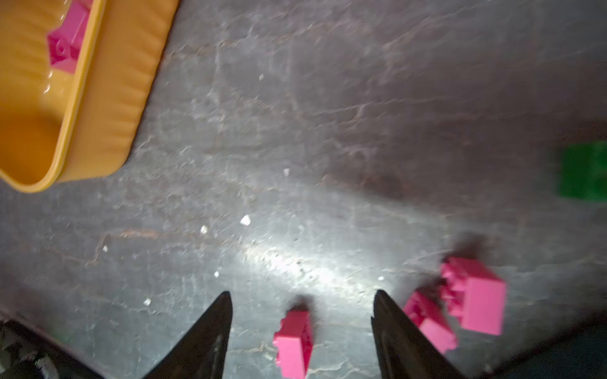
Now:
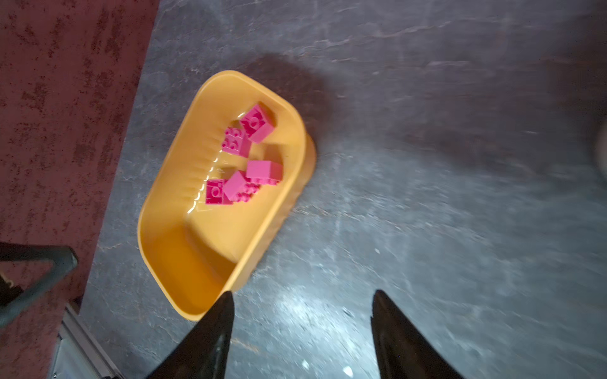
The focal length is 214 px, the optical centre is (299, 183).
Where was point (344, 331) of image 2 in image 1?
[237, 180]
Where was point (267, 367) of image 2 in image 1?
[167, 247]
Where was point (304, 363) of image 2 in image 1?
[203, 229]
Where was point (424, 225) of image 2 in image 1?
[306, 30]
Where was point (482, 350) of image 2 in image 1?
[367, 150]
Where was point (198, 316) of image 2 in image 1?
[42, 184]
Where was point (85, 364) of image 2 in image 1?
out of view
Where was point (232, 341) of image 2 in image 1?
[127, 234]
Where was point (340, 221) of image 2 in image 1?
[220, 54]
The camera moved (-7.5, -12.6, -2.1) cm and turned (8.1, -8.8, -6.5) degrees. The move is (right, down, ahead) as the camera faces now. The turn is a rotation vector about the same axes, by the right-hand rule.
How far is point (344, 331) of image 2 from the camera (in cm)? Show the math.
Same point in image 1: (237, 180)
Lens distortion: small, but non-square pixels can throw off triangulation
Estimated depth ≈ 22.6 cm
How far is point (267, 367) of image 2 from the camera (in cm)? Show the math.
Same point in image 1: (167, 247)
Lens distortion: small, but non-square pixels can throw off triangulation
Estimated depth ≈ 25.8 cm
